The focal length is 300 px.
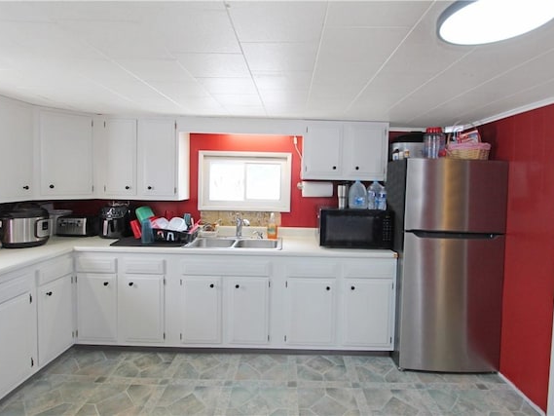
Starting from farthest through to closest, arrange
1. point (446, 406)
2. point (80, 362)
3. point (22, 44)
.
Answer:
point (80, 362), point (446, 406), point (22, 44)

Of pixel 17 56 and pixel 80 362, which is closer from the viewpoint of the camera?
pixel 17 56

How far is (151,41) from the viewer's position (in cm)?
134

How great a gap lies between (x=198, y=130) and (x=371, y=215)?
1.76 metres

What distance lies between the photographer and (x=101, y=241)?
9.24 feet

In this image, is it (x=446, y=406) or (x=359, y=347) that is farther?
(x=359, y=347)

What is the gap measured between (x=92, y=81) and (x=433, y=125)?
2802mm

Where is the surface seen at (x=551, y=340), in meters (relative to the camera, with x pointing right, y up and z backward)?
(1.74, -0.84, -1.90)

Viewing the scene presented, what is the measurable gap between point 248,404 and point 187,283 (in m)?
1.03

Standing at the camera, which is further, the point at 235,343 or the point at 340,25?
the point at 235,343

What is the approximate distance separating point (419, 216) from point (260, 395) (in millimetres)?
1732

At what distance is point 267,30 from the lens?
122 centimetres

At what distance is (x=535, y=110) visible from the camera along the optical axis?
2063mm

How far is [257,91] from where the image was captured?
6.57 ft

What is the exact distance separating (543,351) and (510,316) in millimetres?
305

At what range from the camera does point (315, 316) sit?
8.42 ft

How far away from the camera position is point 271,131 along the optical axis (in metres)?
2.85

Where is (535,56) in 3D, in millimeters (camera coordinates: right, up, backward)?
(1163, 685, -1353)

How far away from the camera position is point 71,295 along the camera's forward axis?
8.34 ft

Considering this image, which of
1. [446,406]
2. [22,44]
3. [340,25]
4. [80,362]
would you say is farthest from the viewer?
[80,362]

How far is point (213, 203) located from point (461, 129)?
8.21 feet

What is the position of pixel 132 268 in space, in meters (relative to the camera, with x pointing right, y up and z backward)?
(-1.20, -0.50, -2.55)

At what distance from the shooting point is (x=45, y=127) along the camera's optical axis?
2.60 m
